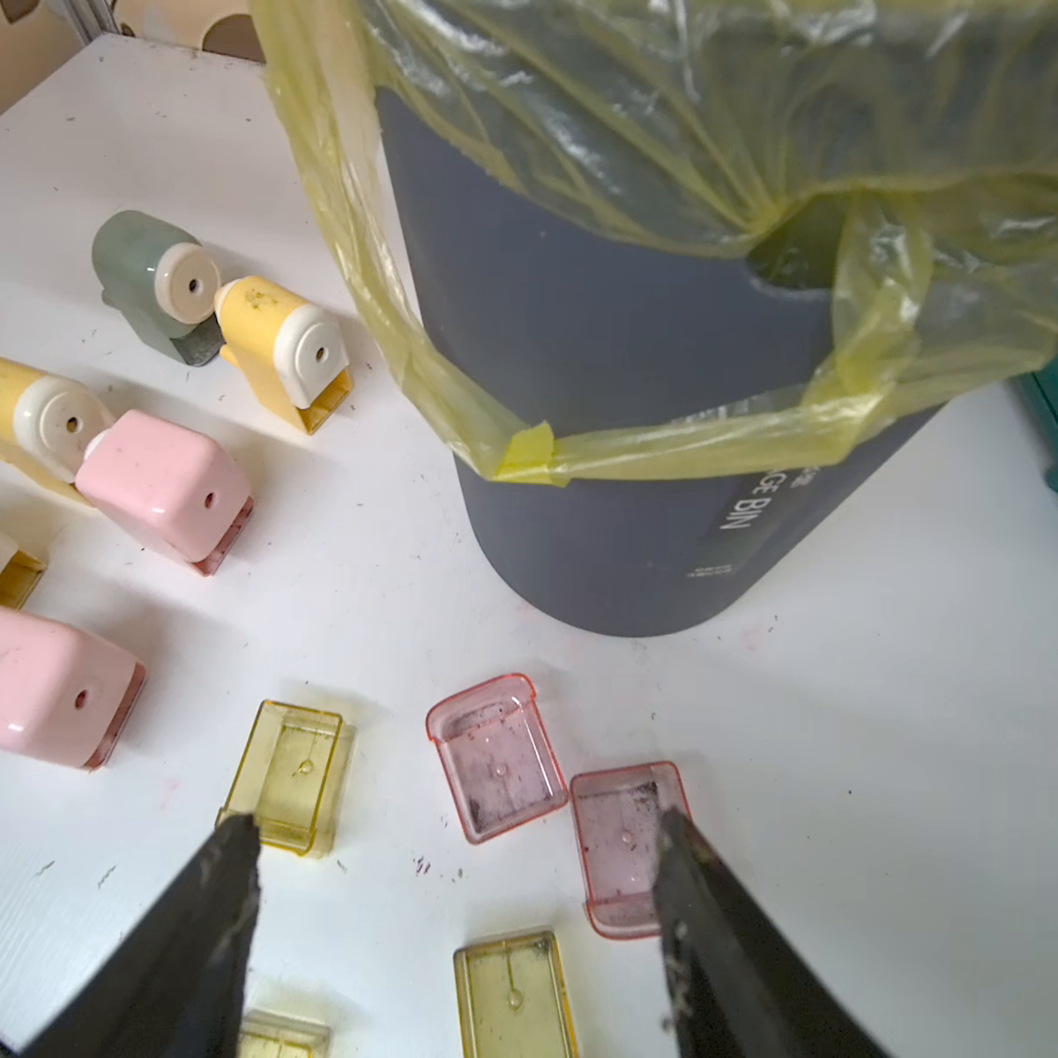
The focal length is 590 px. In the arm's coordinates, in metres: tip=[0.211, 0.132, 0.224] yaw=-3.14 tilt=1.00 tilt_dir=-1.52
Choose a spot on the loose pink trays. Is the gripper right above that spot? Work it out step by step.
Loose pink trays: at (499, 760)
Where the gripper would land: (492, 881)
Error right in the image ≈ 0.005 m
Error up in the image ≈ 0.050 m
Image right, in the arm's axes = (cos(yaw), sin(yaw)) = (cos(-3.14), sin(-3.14)) = (-1.000, -0.002)
Image up, in the arm's axes = (-sin(yaw), cos(yaw)) = (0.002, -1.000)
Move = error right × image right + error up × image up = 0.005 × (-1.000, -0.002) + 0.050 × (0.002, -1.000) = (-0.005, -0.050) m
Goal = tip + move = (0.211, 0.132) + (-0.005, -0.050) = (0.206, 0.082) m
Length of the move = √((-0.005)² + (-0.050)²) = 0.050 m
Lined up (within 0.02 m)? 0.050 ≥ 0.02, so no
